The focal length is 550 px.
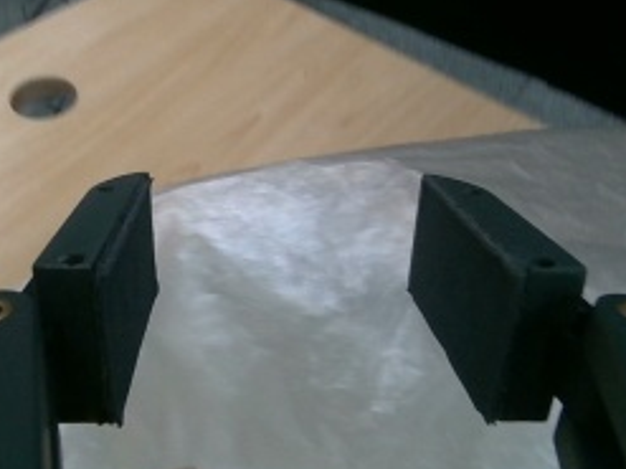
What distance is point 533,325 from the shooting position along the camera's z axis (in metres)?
0.08

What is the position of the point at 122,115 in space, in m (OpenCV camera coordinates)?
(-0.142, -0.089, 0.398)

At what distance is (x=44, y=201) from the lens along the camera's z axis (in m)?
0.34

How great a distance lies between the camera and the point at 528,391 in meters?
0.08

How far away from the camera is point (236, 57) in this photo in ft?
1.51

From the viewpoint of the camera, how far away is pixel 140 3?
0.49 m

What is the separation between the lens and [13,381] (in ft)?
0.20

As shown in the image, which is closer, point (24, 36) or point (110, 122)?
point (110, 122)

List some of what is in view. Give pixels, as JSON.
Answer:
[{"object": "clear plastic bag", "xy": [313, 348]}]

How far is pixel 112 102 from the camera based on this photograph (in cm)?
40.4

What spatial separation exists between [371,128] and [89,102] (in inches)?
8.49

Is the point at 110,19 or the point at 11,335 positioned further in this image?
the point at 110,19

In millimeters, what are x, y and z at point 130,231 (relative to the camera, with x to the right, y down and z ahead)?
(-32, 0, 93)

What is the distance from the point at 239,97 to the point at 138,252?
1.152 ft

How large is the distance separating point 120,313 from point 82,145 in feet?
1.06

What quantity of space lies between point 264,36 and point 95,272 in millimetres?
448

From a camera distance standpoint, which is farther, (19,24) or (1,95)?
(19,24)

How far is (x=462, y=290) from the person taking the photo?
0.300 ft
